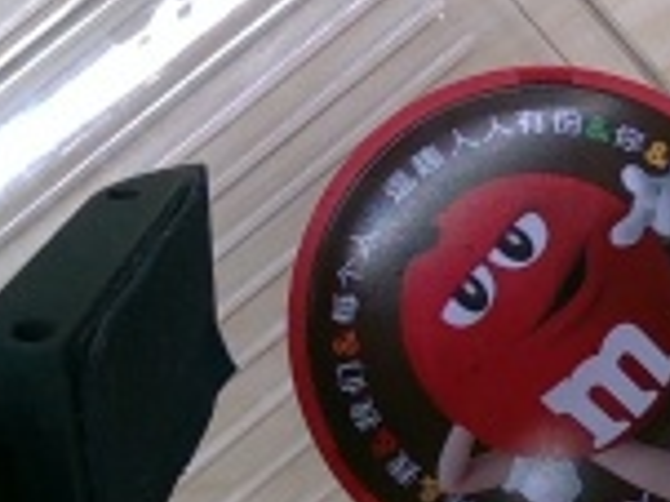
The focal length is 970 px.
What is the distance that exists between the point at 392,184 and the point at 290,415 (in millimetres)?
91

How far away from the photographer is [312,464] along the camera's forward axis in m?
0.198

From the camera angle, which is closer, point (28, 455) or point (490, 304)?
point (28, 455)

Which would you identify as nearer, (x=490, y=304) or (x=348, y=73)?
(x=490, y=304)

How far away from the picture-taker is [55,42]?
0.686 feet

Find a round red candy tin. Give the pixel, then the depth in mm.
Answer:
[547, 326], 115 mm

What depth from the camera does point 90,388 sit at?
0.252 ft

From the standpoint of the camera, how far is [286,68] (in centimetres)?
20.3

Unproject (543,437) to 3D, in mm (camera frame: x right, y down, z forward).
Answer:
(25, 23, 115)

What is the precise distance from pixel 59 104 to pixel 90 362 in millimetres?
142

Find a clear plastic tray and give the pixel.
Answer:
(55, 55)

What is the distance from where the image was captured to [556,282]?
0.378 feet

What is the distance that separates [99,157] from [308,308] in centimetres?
10.0

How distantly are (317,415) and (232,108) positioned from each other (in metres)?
0.100

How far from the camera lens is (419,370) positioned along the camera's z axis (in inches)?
4.62

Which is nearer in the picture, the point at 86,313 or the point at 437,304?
the point at 86,313

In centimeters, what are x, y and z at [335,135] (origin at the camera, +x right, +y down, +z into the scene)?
(0.1, -2.4, 20.2)

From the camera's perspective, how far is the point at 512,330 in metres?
0.116

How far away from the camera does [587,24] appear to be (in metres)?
0.197
